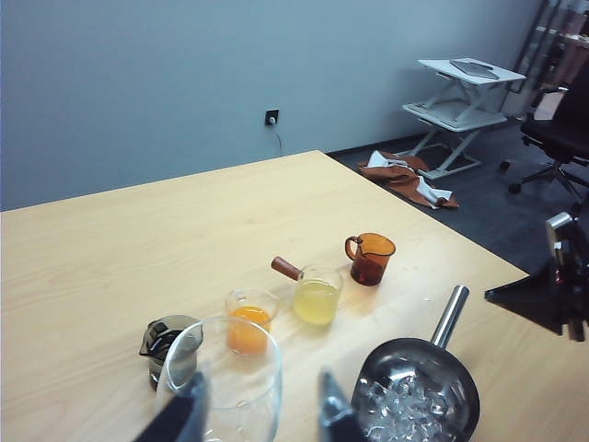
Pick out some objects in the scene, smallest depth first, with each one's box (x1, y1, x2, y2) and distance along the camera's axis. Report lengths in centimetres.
1. amber glass mug: [345, 233, 396, 285], 62.1 cm
2. brown cloth: [357, 151, 459, 208], 280.2 cm
3. black office chair: [509, 62, 589, 199], 290.1 cm
4. laptop: [450, 60, 499, 79], 298.1 cm

